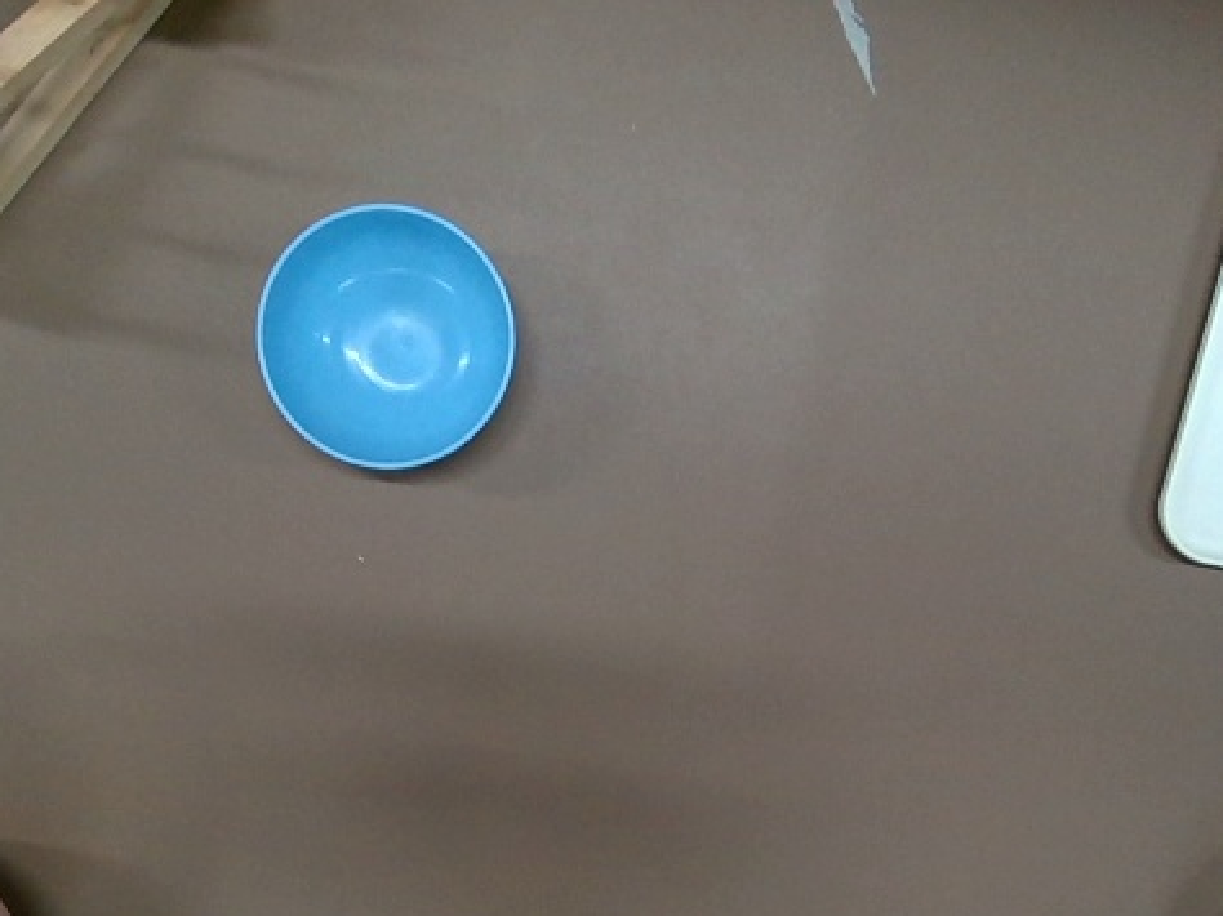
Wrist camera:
From the point of view of a person staring straight into this camera, is the blue bowl located at (388, 331) toward their right or left?
Right.
Which image half, left or right, should the arm drop a lid in so it is on the other side from the blue bowl located at (388, 331)?
Right.
